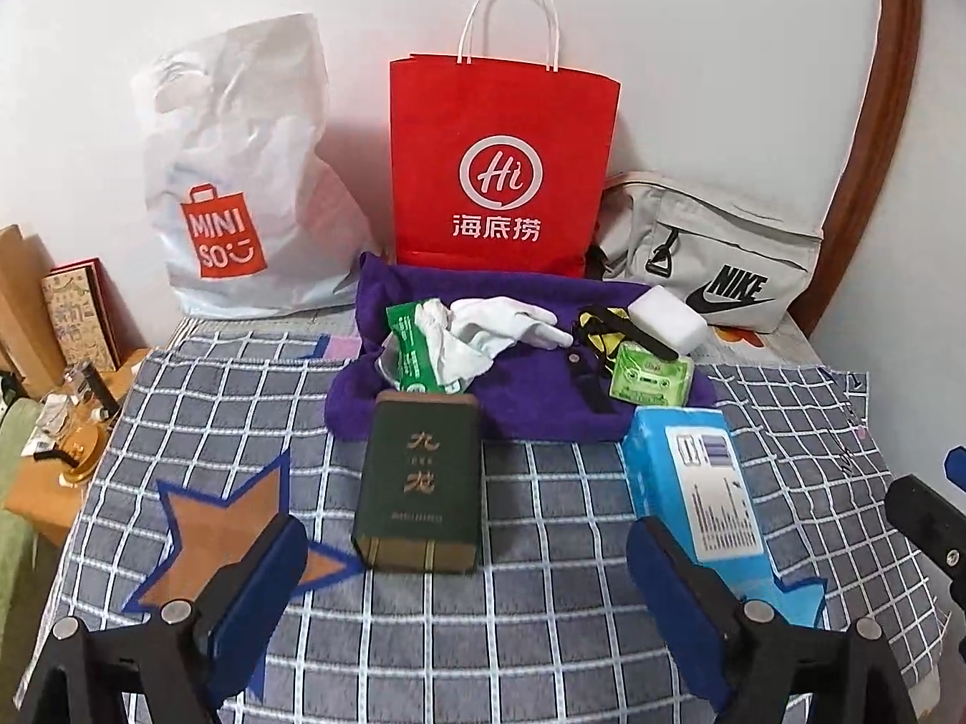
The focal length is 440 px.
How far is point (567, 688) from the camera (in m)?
0.241
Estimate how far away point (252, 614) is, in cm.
7.6
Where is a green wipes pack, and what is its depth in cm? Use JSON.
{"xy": [414, 355], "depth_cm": 40.3}
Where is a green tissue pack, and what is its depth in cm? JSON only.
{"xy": [650, 380], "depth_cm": 38.0}
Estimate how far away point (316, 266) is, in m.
0.417
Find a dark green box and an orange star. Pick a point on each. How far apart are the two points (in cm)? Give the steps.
Dark green box: pixel (421, 477), depth ≈ 27.7 cm
Orange star: pixel (224, 527), depth ≈ 29.7 cm
Difference in the image plane ≈ 16.8 cm
Depth difference = 29.7 - 27.7 = 2.0 cm
Straight-line distance = √(difference in the image plane² + depth difference²) = √(16.8² + 2.0²) = 16.9 cm
